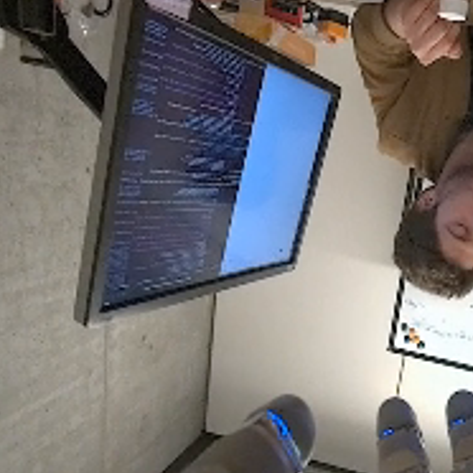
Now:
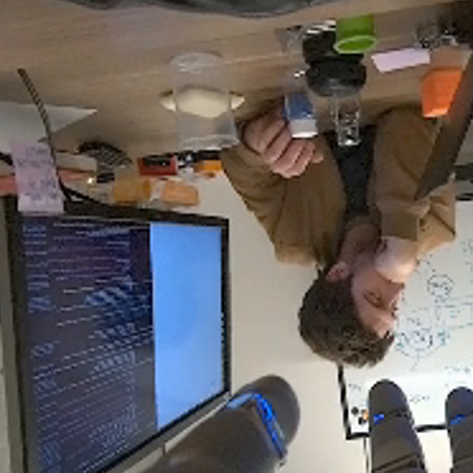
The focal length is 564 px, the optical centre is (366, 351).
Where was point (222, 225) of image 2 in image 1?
[334, 92]
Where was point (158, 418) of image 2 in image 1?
[222, 266]
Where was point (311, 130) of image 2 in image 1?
[460, 14]
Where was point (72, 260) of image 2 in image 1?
[184, 74]
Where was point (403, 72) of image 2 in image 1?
out of view
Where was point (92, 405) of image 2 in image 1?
[167, 227]
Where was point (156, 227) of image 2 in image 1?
[271, 70]
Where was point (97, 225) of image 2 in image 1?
[216, 46]
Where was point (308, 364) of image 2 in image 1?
[372, 266]
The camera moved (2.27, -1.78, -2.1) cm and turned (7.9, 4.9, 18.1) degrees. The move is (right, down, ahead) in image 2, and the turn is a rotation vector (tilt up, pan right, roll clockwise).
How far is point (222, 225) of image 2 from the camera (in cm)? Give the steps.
In image 1: (334, 92)
Lens distortion: small, but non-square pixels can throw off triangulation
Depth ~ 121.9 cm
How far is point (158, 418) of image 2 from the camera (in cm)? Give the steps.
In image 1: (222, 266)
Lens distortion: small, but non-square pixels can throw off triangulation
Depth ~ 100.0 cm
